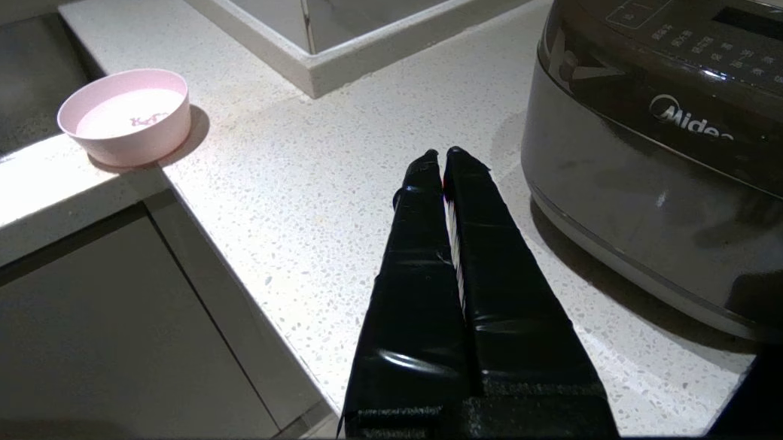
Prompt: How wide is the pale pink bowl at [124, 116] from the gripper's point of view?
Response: Around 11.8 cm, I'd say.

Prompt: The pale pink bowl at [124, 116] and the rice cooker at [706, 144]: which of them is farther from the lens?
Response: It's the pale pink bowl.

